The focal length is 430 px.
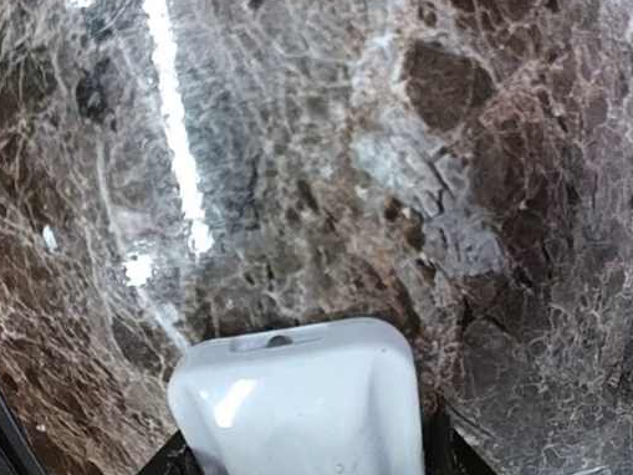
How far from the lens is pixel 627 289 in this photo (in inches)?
3.27

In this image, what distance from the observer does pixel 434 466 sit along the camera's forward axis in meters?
0.08

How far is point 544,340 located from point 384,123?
6.1 cm

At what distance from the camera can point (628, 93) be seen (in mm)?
70

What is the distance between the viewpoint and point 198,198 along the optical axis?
7.9 cm

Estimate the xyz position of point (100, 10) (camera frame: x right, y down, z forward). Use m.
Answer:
(-0.043, -0.045, 0.068)

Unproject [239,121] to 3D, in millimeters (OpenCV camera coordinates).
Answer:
(-14, -21, 75)

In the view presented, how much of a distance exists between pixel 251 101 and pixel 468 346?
0.07 metres

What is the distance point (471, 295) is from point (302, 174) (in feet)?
0.14

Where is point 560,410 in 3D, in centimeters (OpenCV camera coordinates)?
(6.4, 4.6, 9.4)

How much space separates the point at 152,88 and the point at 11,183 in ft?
0.14

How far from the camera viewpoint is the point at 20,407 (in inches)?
3.90

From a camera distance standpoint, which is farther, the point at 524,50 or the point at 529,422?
the point at 529,422

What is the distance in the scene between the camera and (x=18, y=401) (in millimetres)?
99

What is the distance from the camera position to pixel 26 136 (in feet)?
0.25

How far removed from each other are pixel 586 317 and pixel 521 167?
4.1 centimetres

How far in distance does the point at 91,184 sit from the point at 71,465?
9.2 cm

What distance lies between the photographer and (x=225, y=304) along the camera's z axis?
0.09 meters

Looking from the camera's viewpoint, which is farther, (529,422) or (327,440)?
(529,422)

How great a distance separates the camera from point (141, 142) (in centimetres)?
7.6
